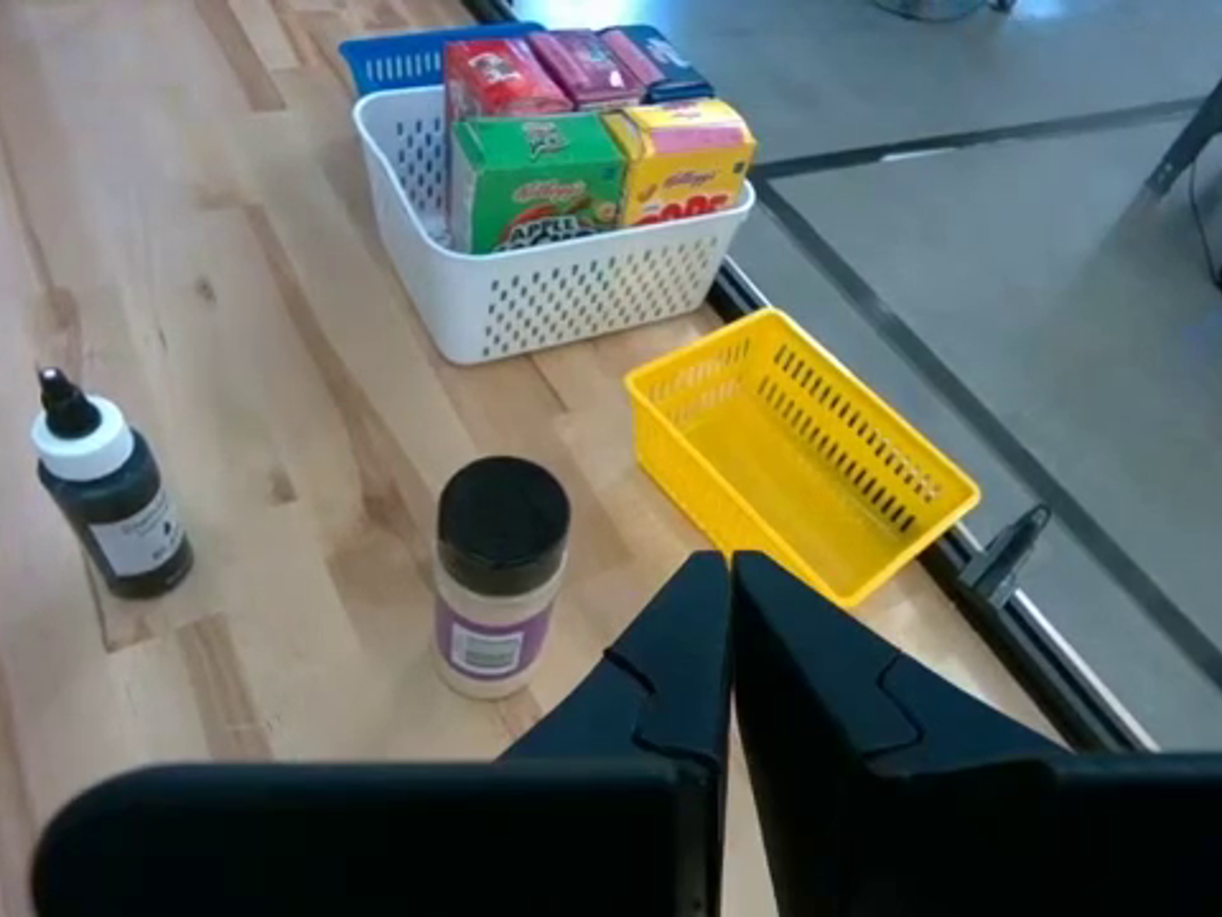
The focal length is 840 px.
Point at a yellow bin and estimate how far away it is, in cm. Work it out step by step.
Position in the image: (810, 482)
Edges: (667, 355), (902, 563)
Size in the image = √((902 − 667)² + (563 − 355)²) = 314 px
True size ≈ 16.1 cm
Distance = focal length × true size / size in the image = 840 × 16.1 / 314 = 43.1 cm
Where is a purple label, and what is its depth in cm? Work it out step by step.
Position in the image: (487, 650)
Edges: (439, 638), (541, 643)
Size in the image = √((541 − 439)² + (643 − 638)²) = 102 px
True size ≈ 3.9 cm
Distance = focal length × true size / size in the image = 840 × 3.9 / 102 = 32.1 cm
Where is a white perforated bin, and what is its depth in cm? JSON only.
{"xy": [523, 301], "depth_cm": 42.5}
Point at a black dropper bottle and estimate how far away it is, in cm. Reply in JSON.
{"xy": [98, 467], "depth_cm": 28.0}
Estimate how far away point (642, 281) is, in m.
0.462
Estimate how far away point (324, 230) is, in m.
0.502
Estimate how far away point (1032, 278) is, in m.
2.177
